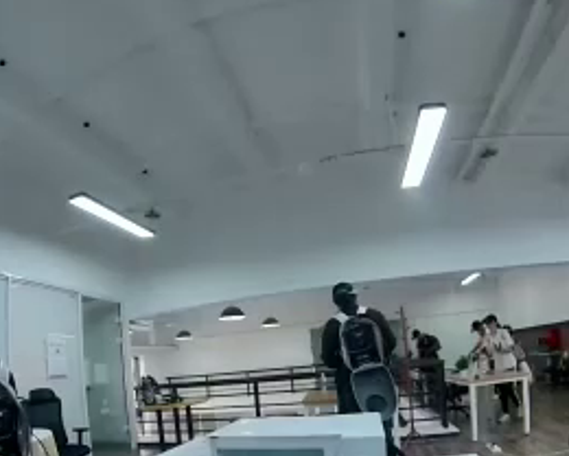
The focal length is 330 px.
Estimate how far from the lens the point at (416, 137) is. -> 2571 millimetres
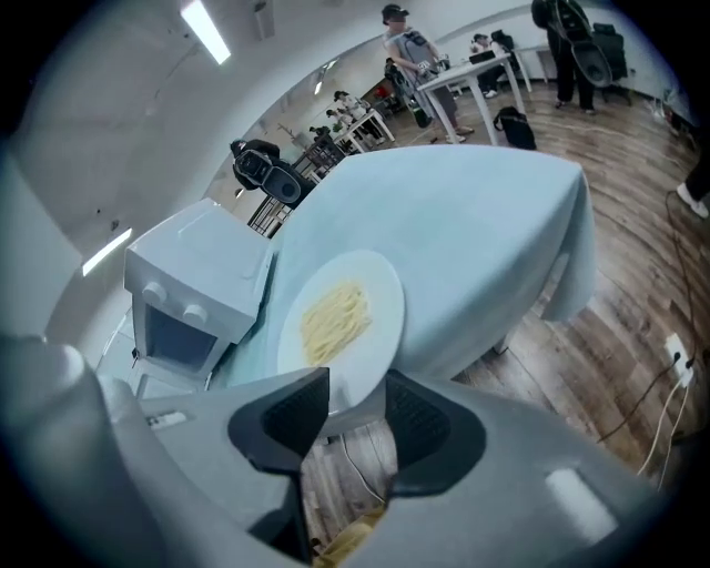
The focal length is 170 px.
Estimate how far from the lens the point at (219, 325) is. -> 233 millimetres
